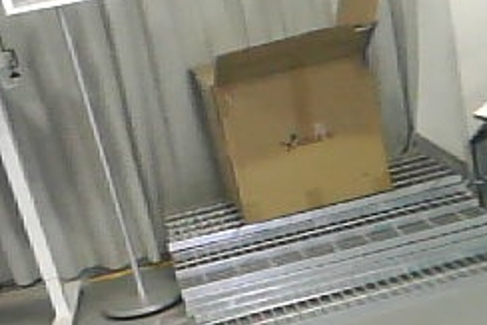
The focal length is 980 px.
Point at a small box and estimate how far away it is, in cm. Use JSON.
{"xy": [292, 102], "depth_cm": 295.5}
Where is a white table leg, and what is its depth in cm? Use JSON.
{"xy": [66, 292], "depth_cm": 331.7}
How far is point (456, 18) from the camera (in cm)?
345.3
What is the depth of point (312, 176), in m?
3.04
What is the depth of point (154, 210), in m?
3.52
